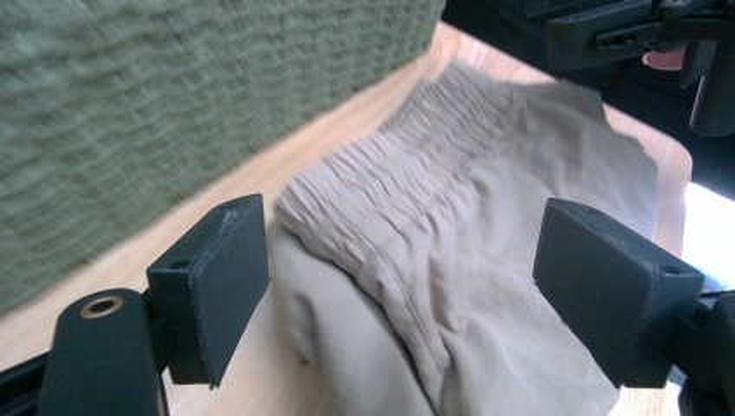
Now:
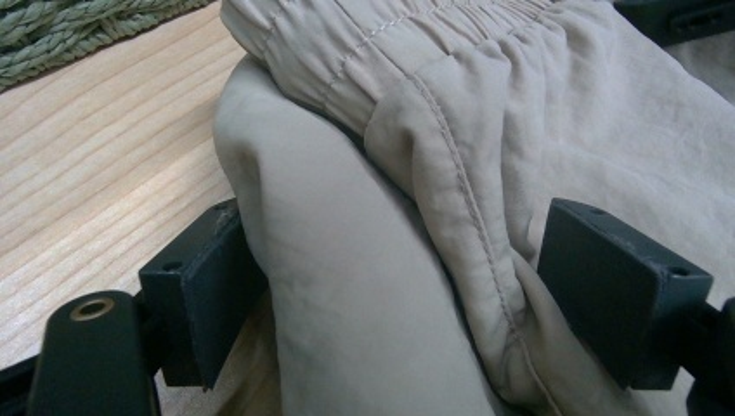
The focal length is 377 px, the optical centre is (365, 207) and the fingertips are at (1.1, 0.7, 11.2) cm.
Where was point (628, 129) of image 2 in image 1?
[516, 242]
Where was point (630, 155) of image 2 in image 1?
[517, 261]
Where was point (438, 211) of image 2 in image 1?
[397, 318]
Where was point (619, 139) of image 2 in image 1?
[511, 250]
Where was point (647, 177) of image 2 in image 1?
[524, 276]
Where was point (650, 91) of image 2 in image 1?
[531, 214]
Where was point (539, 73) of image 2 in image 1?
[452, 225]
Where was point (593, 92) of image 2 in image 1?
[491, 218]
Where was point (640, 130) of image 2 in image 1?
[524, 244]
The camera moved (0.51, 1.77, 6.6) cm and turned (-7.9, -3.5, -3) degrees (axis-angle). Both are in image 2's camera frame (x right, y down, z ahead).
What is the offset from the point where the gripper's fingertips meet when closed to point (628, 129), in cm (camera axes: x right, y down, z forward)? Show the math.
Same point in image 1: (516, 242)
Lens distortion: small
Corrected for the turn = (516, 242) rotated by (7.9, 3.5, 3) degrees = (542, 199)
Parallax in x = 542 - 628 = -86 px
Pixels from centre = 542 - 365 = 177 px
Depth = (focal length · move right - pixels from centre · move ahead) / parallax = (377 · 0.51 - 177 · 6.6) / (-86) = (192.27 - 1168.2) / (-86) = -975.93 / (-86) = 11.3 cm
Right of the camera = (x - centre x) · depth / focal length = (628 - 365) · 11.3 / 377 = 7.9 cm
Down from the camera = (y - centre y) · depth / focal length = (129 - 207) · 11.3 / 377 = -2.3 cm
Offset = (right, down, depth) - fingertips = (7.9, -2.3, 11.3) - (1.1, 0.7, 11.2) = (6.8, -3.0, 0.1) cm
Is that point where the fingertips would close? no
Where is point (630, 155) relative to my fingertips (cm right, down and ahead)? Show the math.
Same point in image 1: (517, 261)
Lens distortion: small
Corrected for the turn = (517, 261) rotated by (7.9, 3.5, 3) degrees = (541, 218)
Parallax in x = 541 - 630 = -89 px
Pixels from centre = 541 - 365 = 176 px
Depth = (focal length · move right - pixels from centre · move ahead) / parallax = (377 · 0.51 - 176 · 6.6) / (-89) = (192.27 - 1161.6) / (-89) = -969.33 / (-89) = 10.9 cm
Right of the camera = (x - centre x) · depth / focal length = (630 - 365) · 10.9 / 377 = 7.7 cm
Down from the camera = (y - centre y) · depth / focal length = (155 - 207) · 10.9 / 377 = -1.5 cm
Offset = (right, down, depth) - fingertips = (7.7, -1.5, 10.9) - (1.1, 0.7, 11.2) = (6.6, -2.2, -0.3) cm
Is that point where the fingertips would close? no
